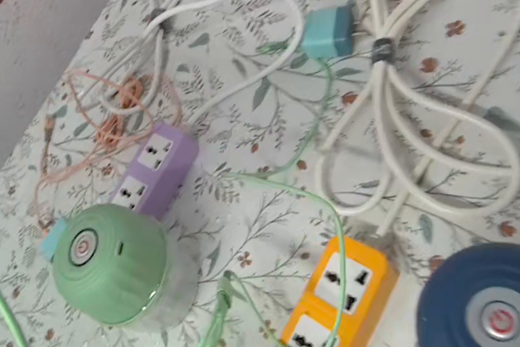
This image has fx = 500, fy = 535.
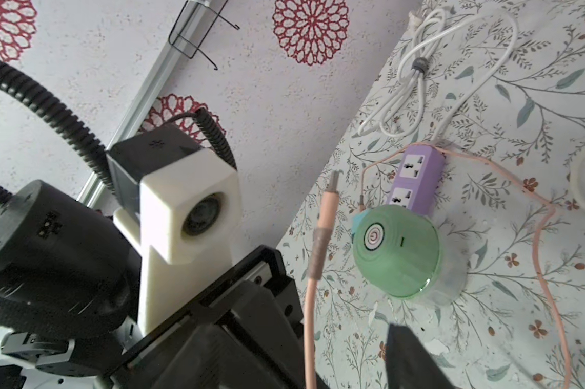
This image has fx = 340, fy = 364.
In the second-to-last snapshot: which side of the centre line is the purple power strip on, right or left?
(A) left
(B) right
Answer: (A) left
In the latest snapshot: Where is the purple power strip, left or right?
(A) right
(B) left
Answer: (A) right
